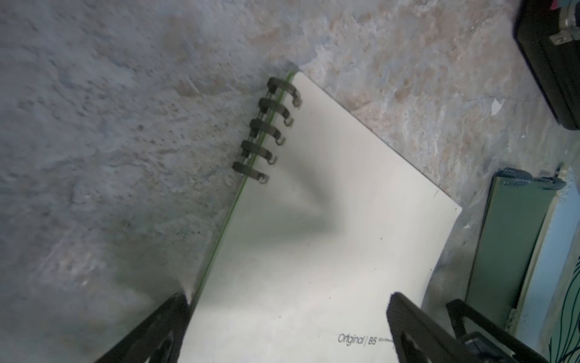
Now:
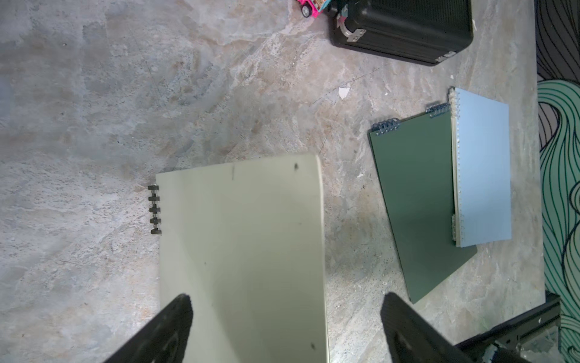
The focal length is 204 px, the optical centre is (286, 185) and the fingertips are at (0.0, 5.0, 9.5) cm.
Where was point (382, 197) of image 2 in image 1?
[472, 263]
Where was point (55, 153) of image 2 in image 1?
out of view
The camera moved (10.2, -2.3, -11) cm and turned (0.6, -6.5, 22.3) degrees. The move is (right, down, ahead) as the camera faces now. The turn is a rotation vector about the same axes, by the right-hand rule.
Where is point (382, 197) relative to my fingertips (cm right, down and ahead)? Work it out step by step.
Same point in image 1: (472, 263)
Lens distortion: small
Without the rotation = (472, 263) rotated by (-0.6, 6.5, -22.3) degrees = (539, 184)
Parallax in x = 539 - 382 = 157 px
Pixels from centre = 539 - 286 = 253 px
Depth = (focal length * move right - pixels from centre * move ahead) / parallax = (204 * 10.2 - 253 * (-11)) / 157 = (2080.8 - (-2783)) / 157 = 4863.8 / 157 = 31.0 cm
Right of the camera ~ 14.7 cm
Down from the camera ~ 1.7 cm
From the fingertips = (right, down, depth) - fingertips = (14.7, 1.7, 31.0) - (0.0, 5.0, 9.5) = (14.7, -3.3, 21.5) cm
Between the fingers? no
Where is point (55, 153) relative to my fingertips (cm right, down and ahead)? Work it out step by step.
Same point in image 1: out of view, so can't triangulate
Depth by eye ~ 17.9 cm
Right of the camera = (x - centre x) * depth / focal length = (55 - 286) * 17.9 / 204 = -20.3 cm
Down from the camera = (y - centre y) * depth / focal length = (153 - 185) * 17.9 / 204 = -2.8 cm
From the fingertips = (right, down, depth) - fingertips = (-20.3, -2.8, 17.9) - (0.0, 5.0, 9.5) = (-20.3, -7.8, 8.4) cm
Between the fingers? no
